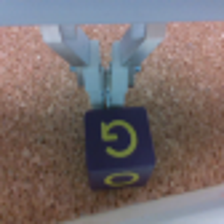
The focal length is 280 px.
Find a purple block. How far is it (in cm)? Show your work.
Position in the image: (118, 145)
Edges: (86, 148), (150, 148)
Apparent size = 150 - 86 = 64 px
Actual size: about 3.3 cm
Depth = focal length * actual size / apparent size = 280 * 3.3 / 64 = 14.4 cm
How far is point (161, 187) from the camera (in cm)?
17.3
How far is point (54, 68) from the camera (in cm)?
21.6
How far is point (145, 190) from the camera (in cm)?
17.1
